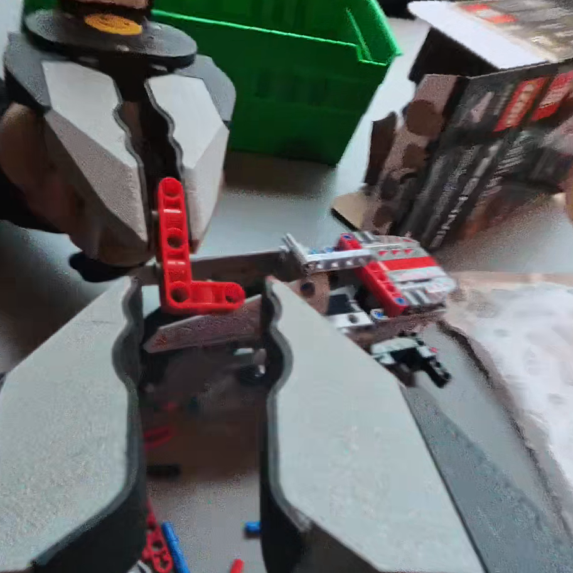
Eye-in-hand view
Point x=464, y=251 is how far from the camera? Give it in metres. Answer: Looking through the camera, point x=464, y=251 is about 0.430 m away.
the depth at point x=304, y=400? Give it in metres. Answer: Measured from the camera, point x=304, y=400 is 0.091 m away.
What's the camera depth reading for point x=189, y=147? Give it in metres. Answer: Point x=189, y=147 is at a depth of 0.168 m.
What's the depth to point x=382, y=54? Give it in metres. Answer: The camera's distance to point x=382, y=54 comes out to 0.445 m.
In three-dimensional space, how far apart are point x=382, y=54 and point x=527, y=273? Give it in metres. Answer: The vector from point x=382, y=54 to point x=527, y=273 has a length of 0.206 m.
